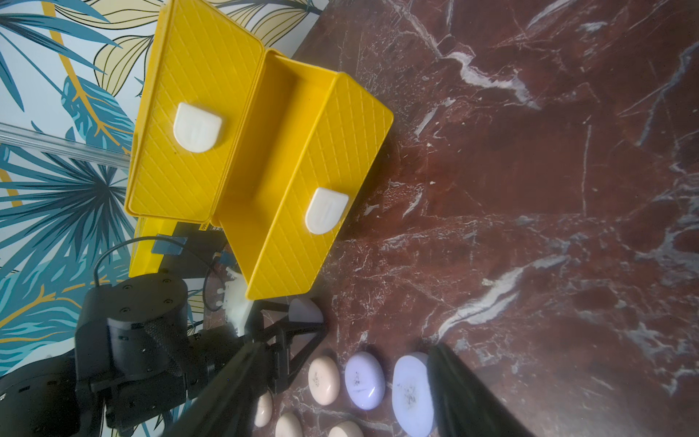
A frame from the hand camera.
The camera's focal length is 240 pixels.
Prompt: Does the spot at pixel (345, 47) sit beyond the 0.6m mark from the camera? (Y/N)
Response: N

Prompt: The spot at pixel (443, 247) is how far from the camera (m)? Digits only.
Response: 0.238

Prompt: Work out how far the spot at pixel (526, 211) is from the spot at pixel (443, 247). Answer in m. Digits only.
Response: 0.073

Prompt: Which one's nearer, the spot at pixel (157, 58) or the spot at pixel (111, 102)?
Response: spot at pixel (157, 58)

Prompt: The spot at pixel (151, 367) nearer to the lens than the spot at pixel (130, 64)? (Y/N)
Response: Y

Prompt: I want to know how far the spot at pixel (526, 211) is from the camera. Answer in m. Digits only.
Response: 0.194

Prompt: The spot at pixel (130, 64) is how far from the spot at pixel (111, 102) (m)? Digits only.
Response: 0.138

